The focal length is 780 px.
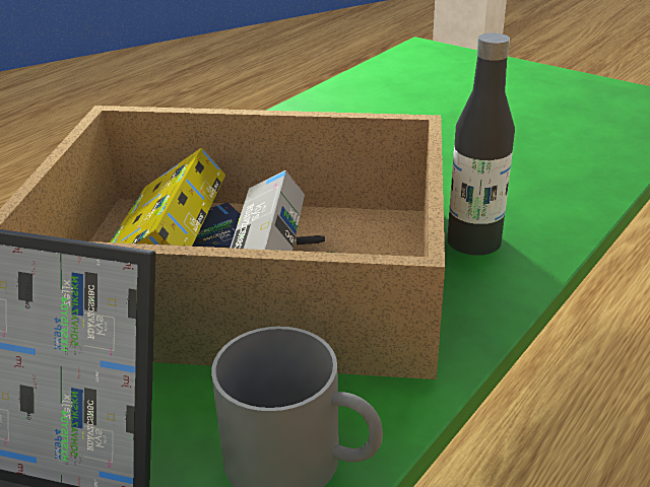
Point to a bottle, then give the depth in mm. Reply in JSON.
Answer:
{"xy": [482, 154], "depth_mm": 782}

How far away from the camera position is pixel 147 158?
92.7cm

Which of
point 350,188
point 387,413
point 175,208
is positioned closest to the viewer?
point 387,413

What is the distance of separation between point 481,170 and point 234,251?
0.288 metres

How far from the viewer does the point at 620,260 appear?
84.17 inches

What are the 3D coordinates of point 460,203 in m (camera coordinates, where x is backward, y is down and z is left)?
(-0.823, -0.042, -0.143)

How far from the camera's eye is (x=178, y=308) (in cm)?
67.4

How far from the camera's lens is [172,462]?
61.2 cm

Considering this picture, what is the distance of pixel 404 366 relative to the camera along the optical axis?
26.77 inches

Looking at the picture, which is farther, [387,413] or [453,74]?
[453,74]

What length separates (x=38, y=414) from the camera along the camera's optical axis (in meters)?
0.564

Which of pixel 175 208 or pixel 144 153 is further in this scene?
pixel 144 153

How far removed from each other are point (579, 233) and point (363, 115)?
279mm

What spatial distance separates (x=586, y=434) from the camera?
1606 mm

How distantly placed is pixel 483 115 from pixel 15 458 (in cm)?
51.5

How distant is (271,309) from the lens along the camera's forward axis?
26.08 inches

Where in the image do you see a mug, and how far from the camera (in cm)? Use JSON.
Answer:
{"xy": [286, 431], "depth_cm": 53.7}

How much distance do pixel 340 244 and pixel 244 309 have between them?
22.5cm

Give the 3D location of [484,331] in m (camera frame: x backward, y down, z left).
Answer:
(-0.738, 0.083, -0.152)
